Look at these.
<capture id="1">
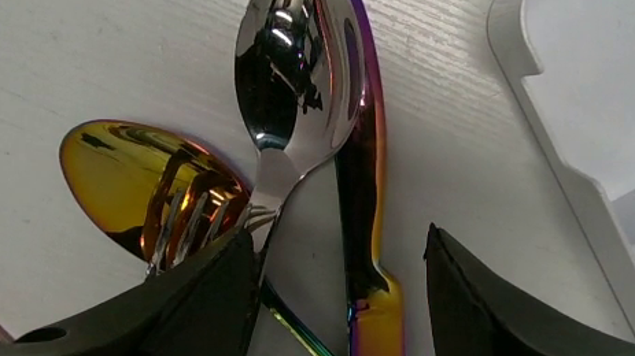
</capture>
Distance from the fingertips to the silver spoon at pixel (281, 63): 5.0 cm.
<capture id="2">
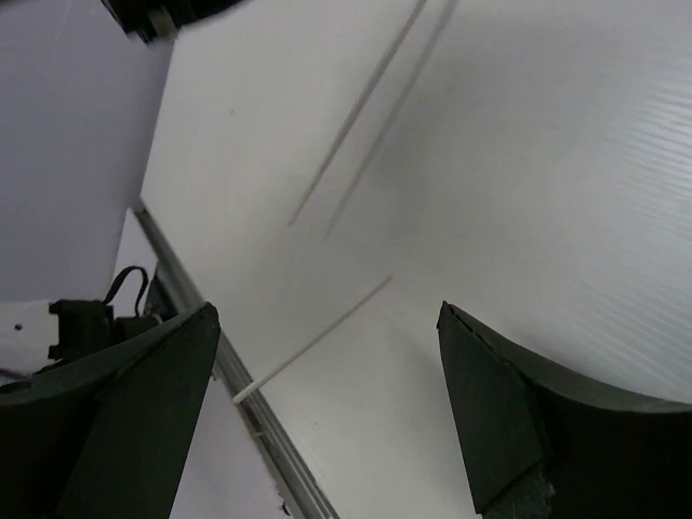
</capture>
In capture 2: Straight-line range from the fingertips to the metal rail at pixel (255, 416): 29.0 cm.
